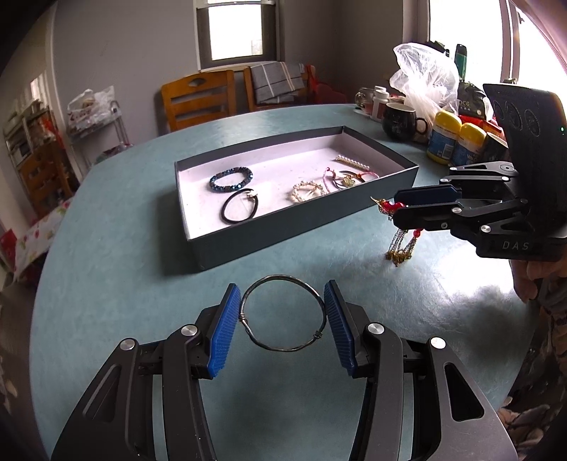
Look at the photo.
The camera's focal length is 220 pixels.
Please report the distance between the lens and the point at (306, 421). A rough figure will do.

4 inches, roughly.

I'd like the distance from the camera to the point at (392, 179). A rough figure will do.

About 9 inches.

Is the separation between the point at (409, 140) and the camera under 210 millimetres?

No.

